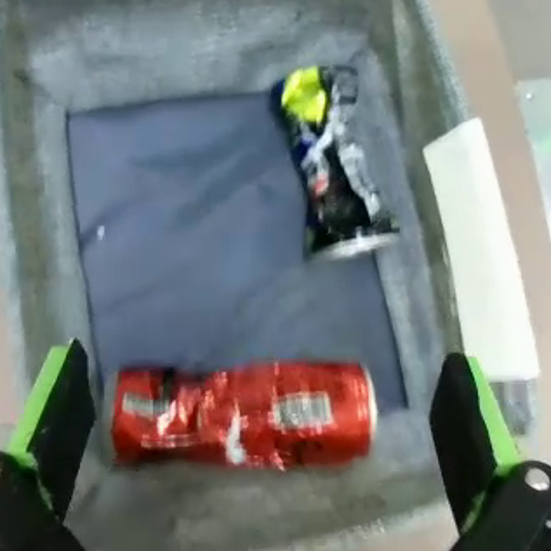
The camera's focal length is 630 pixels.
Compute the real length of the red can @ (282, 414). ~123 mm.
